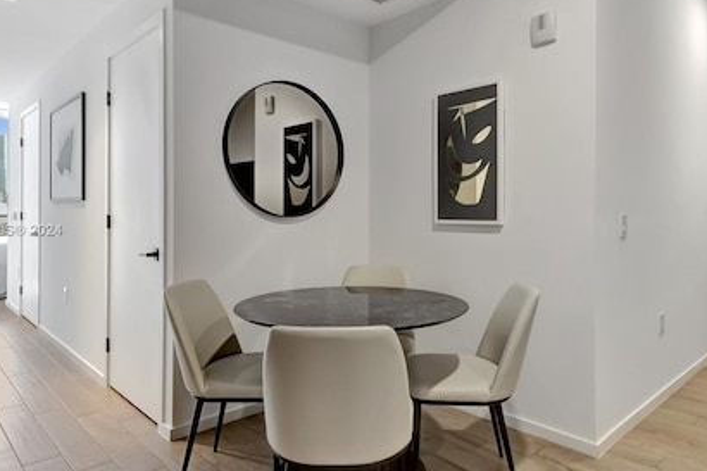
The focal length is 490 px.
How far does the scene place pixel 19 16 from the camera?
368 centimetres

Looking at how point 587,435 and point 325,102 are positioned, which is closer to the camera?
point 587,435

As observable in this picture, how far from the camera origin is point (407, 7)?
3.13 m

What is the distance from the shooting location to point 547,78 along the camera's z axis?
2440 millimetres

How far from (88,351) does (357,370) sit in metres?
3.12

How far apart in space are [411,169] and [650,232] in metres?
1.52

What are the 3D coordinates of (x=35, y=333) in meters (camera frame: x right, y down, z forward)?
(-3.01, 0.94, 4.98)

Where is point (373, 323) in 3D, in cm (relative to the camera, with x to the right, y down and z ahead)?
(8, 33, 184)

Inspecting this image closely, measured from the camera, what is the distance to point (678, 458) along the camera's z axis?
226 centimetres

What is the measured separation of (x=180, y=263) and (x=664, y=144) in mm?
2990

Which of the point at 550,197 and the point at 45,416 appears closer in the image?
the point at 550,197

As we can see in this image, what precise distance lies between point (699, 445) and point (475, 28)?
2.53 meters

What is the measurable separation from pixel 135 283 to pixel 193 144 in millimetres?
985

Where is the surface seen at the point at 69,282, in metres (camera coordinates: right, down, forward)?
(-2.28, 0.38, 4.21)

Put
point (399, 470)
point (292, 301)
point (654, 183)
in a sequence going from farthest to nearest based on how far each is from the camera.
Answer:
point (654, 183)
point (292, 301)
point (399, 470)

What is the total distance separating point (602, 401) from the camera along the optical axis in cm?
236

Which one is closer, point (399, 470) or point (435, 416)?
point (399, 470)

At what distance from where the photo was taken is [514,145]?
2.61 m

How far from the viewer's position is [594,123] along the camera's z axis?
7.47 ft

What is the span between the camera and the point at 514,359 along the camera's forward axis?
6.37 ft

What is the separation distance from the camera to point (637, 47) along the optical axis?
2.61 m

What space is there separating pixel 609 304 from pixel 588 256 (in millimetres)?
311

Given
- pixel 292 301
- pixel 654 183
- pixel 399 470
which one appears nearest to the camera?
pixel 399 470
